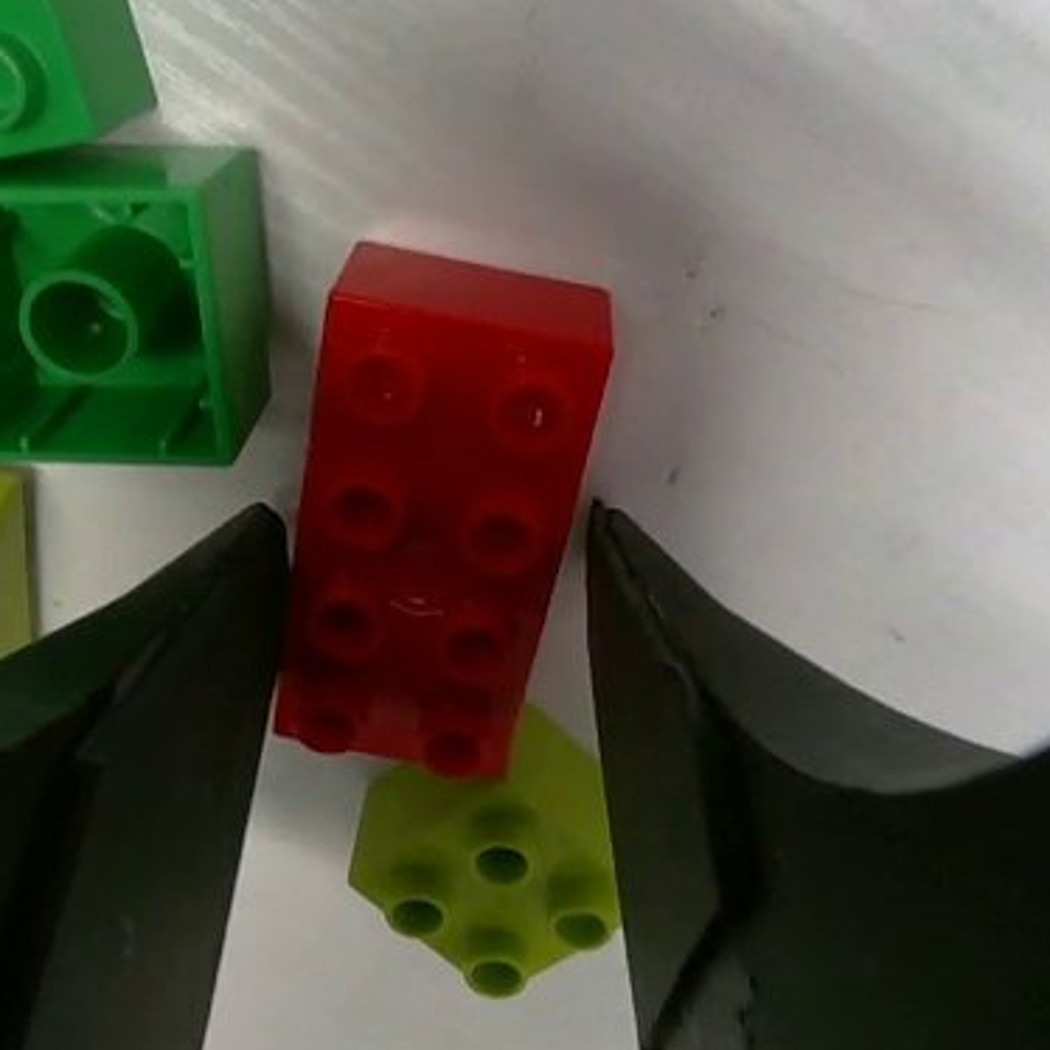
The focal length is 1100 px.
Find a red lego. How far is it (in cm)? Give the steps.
Pixel: (464, 371)
Endpoints: (303, 488), (564, 540)
Apparent span = sqrt((564 - 303)^2 + (540 - 488)^2) = 266 px
Actual span: about 3.2 cm
Distance = focal length * actual span / apparent span = 1100 * 3.2 / 266 = 13.2 cm
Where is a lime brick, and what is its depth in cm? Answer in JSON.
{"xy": [489, 871], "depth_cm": 15.4}
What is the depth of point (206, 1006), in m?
0.11
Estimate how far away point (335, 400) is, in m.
0.12
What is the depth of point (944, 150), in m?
0.12
